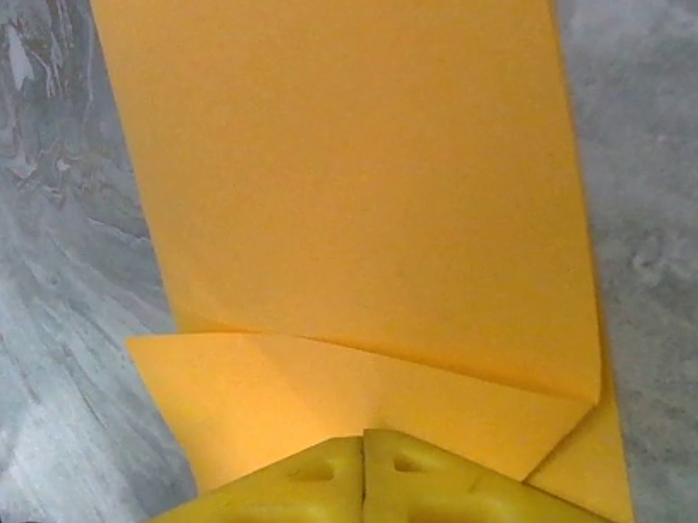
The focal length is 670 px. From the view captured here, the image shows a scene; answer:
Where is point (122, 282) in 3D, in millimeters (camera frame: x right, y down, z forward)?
(-56, 5, 168)

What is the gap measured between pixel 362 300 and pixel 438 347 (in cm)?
1.4

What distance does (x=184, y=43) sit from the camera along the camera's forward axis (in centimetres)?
11.0

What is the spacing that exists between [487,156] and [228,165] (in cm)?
5.3

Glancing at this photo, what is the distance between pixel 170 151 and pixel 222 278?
26 millimetres

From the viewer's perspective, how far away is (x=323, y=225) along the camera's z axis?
0.093m

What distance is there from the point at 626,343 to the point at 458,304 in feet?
0.066

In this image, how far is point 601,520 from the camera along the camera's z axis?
68mm

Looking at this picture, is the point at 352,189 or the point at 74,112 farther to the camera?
the point at 74,112

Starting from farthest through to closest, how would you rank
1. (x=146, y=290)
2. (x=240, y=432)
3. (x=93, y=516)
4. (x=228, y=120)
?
(x=93, y=516) > (x=146, y=290) > (x=240, y=432) > (x=228, y=120)

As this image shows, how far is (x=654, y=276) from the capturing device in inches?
2.26

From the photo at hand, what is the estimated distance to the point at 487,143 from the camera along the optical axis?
6.7 cm

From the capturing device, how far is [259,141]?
0.326ft

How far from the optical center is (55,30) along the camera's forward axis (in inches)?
6.26

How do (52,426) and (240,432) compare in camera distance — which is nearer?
(240,432)

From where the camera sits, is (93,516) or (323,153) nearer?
(323,153)

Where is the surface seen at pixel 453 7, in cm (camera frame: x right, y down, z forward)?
(1.0, -2.5, 6.5)

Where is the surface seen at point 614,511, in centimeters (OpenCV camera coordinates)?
(2.7, 2.5, 6.8)

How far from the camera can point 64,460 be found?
28.6cm

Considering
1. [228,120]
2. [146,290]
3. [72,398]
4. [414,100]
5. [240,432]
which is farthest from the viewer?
[72,398]

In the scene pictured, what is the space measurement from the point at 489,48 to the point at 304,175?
0.037 meters

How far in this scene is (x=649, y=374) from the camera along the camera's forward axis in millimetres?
61

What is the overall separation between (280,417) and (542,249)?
0.216 feet
